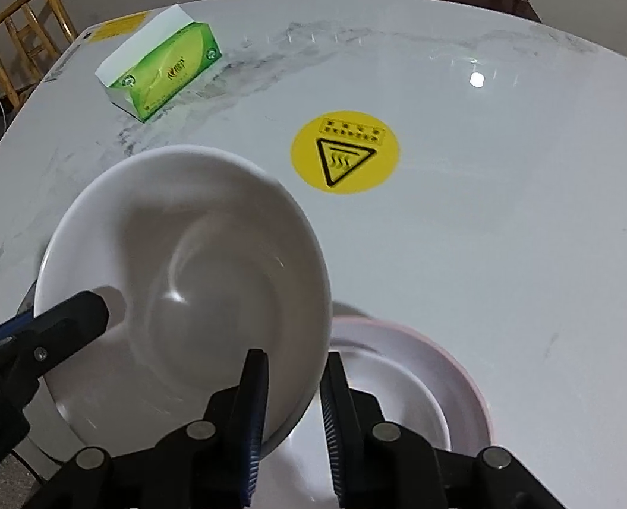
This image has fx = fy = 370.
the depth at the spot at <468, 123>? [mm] 321 mm
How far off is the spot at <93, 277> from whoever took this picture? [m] 0.134 m
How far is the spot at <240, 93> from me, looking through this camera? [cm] 37.2 cm
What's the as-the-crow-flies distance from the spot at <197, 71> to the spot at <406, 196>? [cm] 29.3 cm
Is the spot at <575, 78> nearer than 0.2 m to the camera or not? No
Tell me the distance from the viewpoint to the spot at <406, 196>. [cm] 29.6 cm
